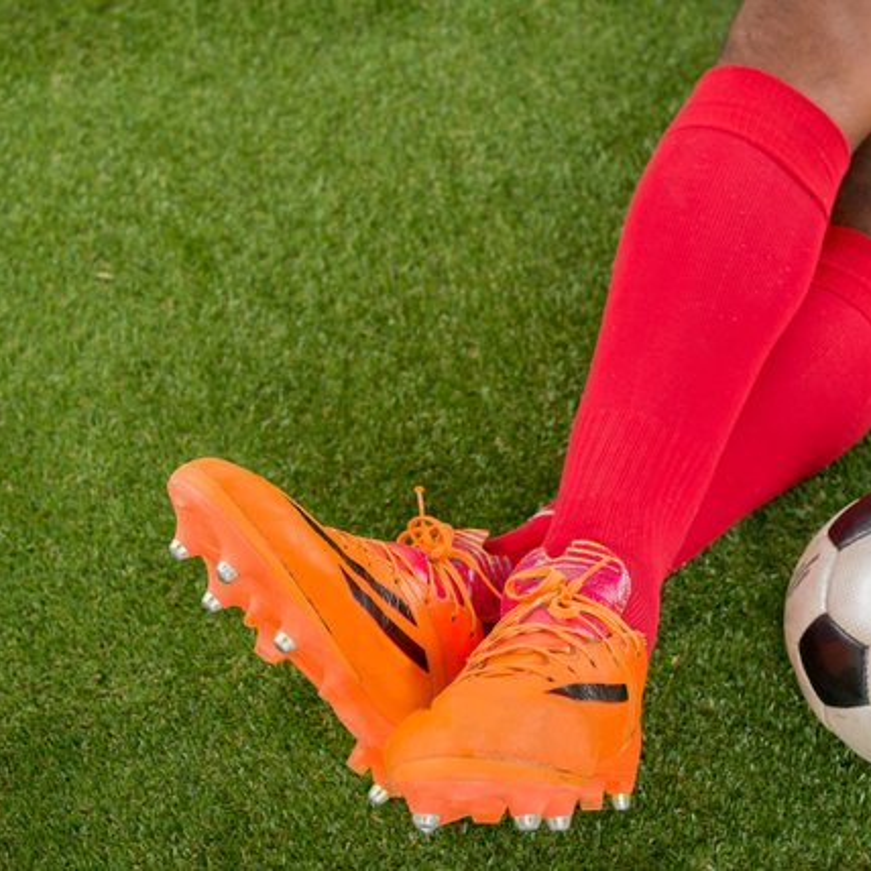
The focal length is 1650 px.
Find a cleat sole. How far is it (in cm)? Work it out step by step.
Location: (275, 607)
Edge pixels: (178, 469), (385, 782)
Apparent size = sqrt((385 - 178)^2 + (782 - 469)^2) = 375 px
Actual size ≈ 23.6 cm
Depth = focal length * actual size / apparent size = 1650 * 23.6 / 375 = 103.8 cm
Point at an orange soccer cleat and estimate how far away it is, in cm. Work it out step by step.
Location: (336, 597)
Edge pixels: (169, 487), (454, 674)
Apparent size = sqrt((454 - 169)^2 + (674 - 487)^2) = 341 px
Actual size ≈ 21.8 cm
Depth = focal length * actual size / apparent size = 1650 * 21.8 / 341 = 105.5 cm
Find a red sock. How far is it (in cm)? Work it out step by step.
Location: (692, 316)
Edge pixels: (627, 621), (778, 80)
Apparent size = sqrt((778 - 627)^2 + (621 - 80)^2) = 562 px
Actual size ≈ 39.0 cm
Depth = focal length * actual size / apparent size = 1650 * 39.0 / 562 = 114.5 cm
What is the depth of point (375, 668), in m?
1.061
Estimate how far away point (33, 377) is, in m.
1.477
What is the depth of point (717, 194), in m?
1.145
